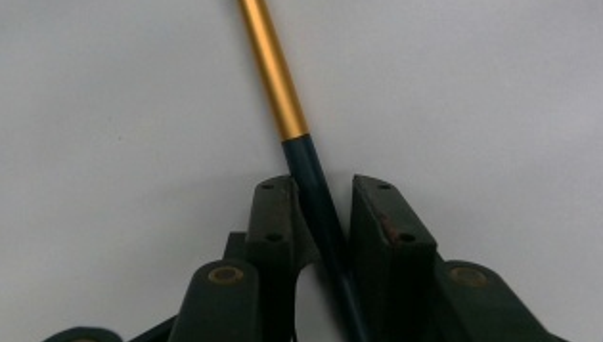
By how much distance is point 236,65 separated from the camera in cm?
10.4

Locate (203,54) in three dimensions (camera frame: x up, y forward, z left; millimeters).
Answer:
(29, 103, 24)

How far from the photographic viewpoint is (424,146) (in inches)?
4.21

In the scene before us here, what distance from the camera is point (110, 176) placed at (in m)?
0.105

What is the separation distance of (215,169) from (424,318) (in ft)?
0.199

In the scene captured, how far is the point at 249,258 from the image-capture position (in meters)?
0.069

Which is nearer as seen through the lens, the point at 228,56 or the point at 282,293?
the point at 282,293

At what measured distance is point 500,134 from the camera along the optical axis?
0.108 metres

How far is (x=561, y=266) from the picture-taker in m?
0.111

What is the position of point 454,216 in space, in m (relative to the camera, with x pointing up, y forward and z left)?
(-0.012, 0.109, -0.039)

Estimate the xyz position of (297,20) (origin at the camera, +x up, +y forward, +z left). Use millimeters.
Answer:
(37, 103, 1)

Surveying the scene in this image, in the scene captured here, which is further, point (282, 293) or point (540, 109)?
point (540, 109)

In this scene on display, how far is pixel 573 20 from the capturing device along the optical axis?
0.106 meters

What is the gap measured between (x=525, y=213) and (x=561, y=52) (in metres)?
0.041

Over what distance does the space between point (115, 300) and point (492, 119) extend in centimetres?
10.9

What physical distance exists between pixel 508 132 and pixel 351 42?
0.046 meters

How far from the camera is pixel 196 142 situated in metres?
0.105

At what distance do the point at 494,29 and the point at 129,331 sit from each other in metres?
0.123

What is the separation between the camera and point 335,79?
105 millimetres
